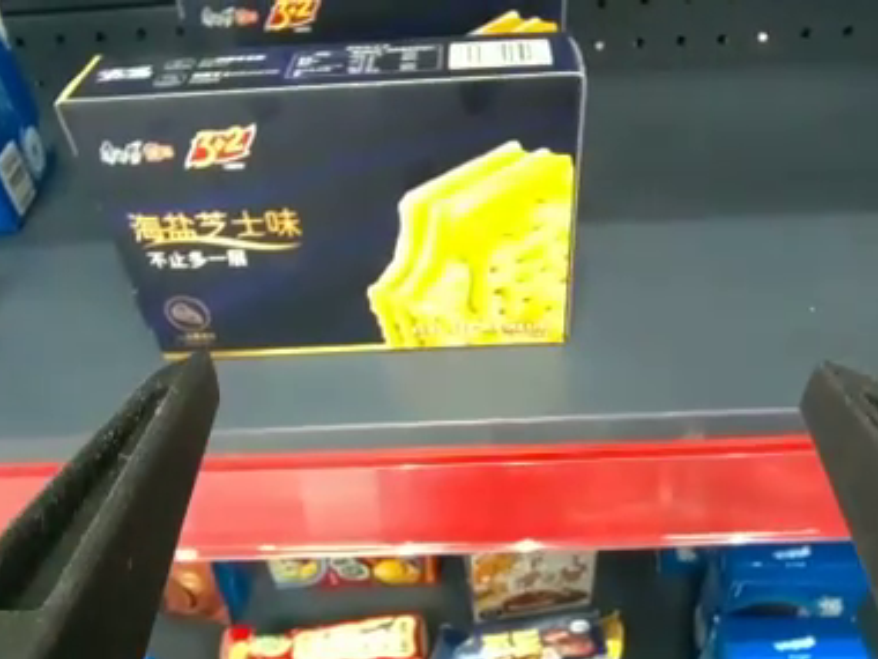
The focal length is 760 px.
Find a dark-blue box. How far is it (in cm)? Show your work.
Location: (336, 183)
Edges: (102, 207), (573, 188)
Size in the image = √((573 − 102)² + (207 − 188)²) = 471 px
Actual size ≈ 15.7 cm
Distance = focal length × actual size ÷ size in the image = 760 × 15.7 ÷ 471 = 25.3 cm
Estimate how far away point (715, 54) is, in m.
0.452
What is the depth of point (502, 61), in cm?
22.9
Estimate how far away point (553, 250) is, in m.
0.265
